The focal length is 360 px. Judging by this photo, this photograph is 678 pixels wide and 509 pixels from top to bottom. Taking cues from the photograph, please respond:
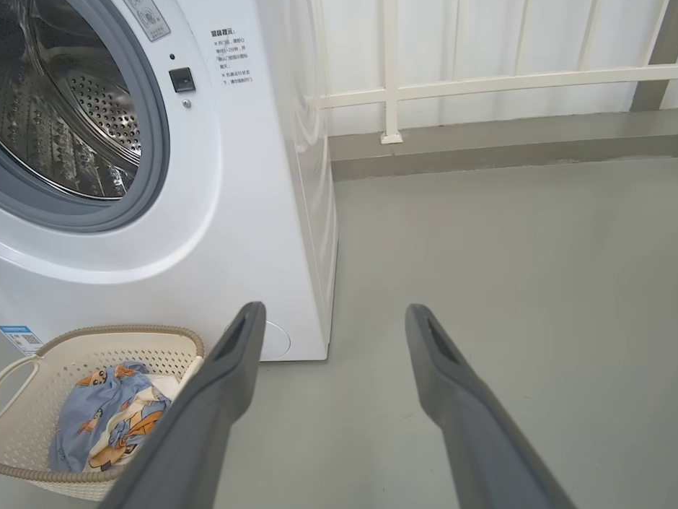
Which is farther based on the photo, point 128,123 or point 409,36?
point 409,36

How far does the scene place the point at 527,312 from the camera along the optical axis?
2.110 feet

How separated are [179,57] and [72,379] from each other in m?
0.520

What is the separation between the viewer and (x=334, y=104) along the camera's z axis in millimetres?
1091

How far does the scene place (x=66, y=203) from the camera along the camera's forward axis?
469 mm

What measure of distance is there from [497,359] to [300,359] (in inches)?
12.33

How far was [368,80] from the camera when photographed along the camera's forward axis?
109.3 cm

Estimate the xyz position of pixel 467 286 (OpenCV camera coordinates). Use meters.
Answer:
(0.253, 0.063, 0.717)

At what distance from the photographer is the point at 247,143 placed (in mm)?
361

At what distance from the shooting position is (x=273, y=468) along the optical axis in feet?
1.549

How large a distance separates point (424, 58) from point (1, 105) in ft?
3.349

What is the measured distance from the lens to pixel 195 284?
19.21 inches

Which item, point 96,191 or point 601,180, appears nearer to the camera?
point 96,191

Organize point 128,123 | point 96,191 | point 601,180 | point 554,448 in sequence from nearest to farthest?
point 554,448
point 96,191
point 128,123
point 601,180

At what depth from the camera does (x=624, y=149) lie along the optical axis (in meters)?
1.067

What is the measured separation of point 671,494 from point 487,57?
1079 mm

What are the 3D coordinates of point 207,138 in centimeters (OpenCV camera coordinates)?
(-14.2, -12.4, 37.6)

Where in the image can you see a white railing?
[512, 82]
